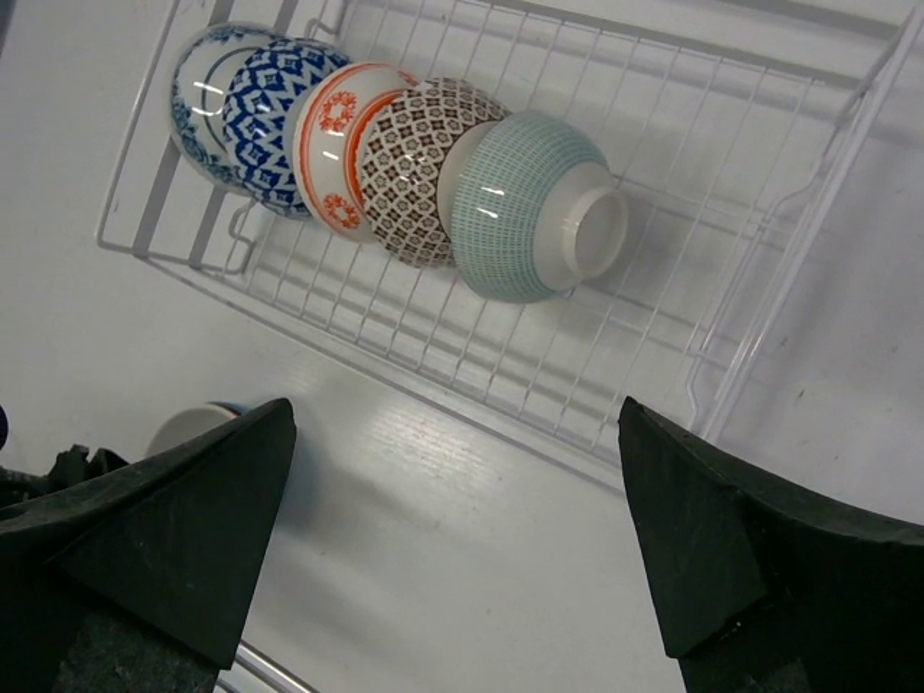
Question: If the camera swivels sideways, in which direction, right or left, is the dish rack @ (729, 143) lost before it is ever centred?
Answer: left

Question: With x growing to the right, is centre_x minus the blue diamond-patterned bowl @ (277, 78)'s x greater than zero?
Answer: yes

